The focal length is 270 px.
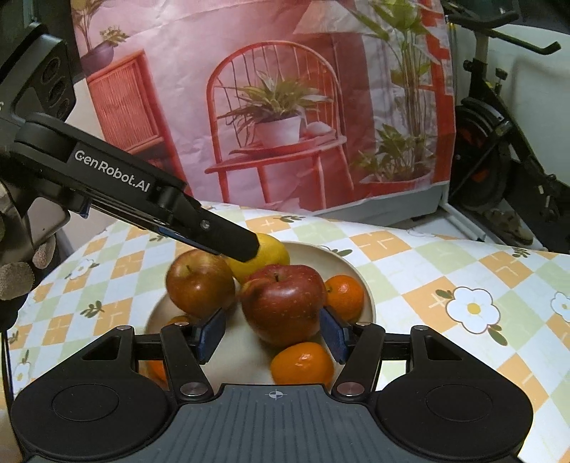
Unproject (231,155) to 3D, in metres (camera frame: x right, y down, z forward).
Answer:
(-0.127, -0.286, 0.772)

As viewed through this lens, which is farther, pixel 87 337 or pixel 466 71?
pixel 466 71

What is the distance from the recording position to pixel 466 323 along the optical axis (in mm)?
175

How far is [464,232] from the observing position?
3.115ft

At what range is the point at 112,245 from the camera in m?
0.428

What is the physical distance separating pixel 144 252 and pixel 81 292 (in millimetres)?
124

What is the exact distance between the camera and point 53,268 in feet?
3.043

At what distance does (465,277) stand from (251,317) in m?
0.211

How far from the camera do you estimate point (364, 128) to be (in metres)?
0.785

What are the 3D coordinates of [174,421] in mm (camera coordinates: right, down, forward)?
(-21, 36, 44)

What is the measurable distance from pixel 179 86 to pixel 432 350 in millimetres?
804

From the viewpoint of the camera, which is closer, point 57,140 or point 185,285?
point 57,140

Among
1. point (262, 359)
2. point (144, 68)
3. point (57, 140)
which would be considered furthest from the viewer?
point (144, 68)

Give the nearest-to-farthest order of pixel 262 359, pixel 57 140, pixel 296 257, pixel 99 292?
pixel 57 140, pixel 262 359, pixel 296 257, pixel 99 292

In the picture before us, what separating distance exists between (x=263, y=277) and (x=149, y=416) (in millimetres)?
143

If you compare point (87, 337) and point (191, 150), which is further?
point (191, 150)

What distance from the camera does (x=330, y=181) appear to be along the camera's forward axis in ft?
2.871

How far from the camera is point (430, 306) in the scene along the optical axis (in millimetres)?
202

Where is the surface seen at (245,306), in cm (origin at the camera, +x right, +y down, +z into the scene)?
(-1.9, 4.0, 18.1)

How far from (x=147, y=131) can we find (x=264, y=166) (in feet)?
1.252

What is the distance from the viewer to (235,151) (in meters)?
0.769

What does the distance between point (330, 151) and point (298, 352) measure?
778 mm

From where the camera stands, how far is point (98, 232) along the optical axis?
112.5cm
